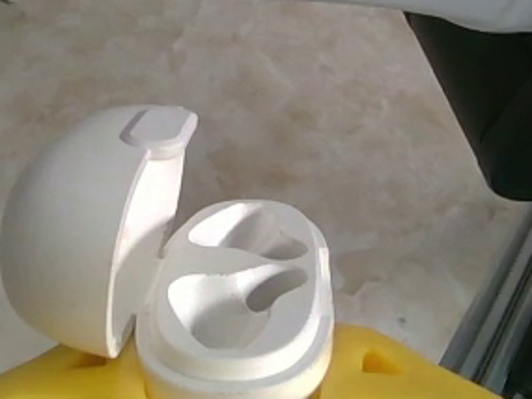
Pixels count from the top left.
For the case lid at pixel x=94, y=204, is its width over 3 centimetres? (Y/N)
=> N
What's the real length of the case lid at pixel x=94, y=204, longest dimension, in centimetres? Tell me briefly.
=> Along its longest axis, the case lid at pixel x=94, y=204 measures 2.8 centimetres.
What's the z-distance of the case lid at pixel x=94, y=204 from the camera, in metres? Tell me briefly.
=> The estimated depth of the case lid at pixel x=94, y=204 from the camera is 0.072 metres.
